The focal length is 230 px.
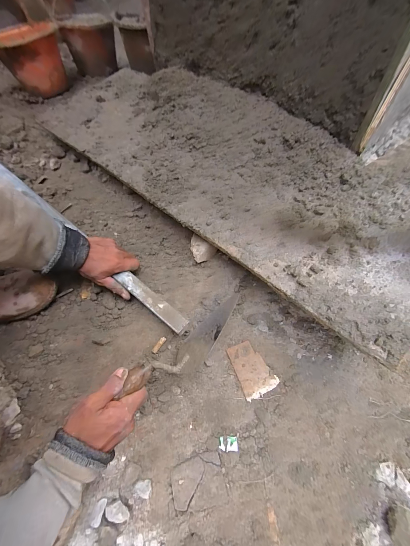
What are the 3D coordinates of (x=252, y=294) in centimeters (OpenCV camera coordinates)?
(9.9, 4.4, 49.0)

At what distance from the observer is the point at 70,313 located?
0.47 metres

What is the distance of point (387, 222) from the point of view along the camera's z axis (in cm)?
43.4

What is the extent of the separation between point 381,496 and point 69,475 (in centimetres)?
43.8

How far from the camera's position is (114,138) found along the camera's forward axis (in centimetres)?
62.2

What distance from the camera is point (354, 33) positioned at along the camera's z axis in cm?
38.4

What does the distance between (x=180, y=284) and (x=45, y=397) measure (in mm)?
296

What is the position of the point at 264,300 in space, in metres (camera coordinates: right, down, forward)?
(0.123, 0.058, 0.485)

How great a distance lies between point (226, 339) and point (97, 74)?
1.18m

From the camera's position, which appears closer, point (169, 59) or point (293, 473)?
point (293, 473)

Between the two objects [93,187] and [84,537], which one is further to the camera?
[93,187]

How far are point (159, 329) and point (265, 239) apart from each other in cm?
25.8

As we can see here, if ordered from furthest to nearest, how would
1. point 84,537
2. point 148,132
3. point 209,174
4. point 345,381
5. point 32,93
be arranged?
point 32,93 > point 148,132 > point 209,174 > point 345,381 > point 84,537

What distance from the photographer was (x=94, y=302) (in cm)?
47.5

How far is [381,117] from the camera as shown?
465 millimetres

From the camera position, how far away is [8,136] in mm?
736

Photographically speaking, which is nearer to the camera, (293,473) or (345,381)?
(293,473)

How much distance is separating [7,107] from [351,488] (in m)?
1.35

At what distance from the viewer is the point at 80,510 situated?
0.33 meters

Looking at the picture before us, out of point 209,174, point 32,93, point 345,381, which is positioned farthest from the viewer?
point 32,93

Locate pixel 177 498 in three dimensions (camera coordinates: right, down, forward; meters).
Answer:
(-0.040, 0.324, 0.336)

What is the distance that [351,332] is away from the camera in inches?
13.14

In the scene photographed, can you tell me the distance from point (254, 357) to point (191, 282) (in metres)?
0.19
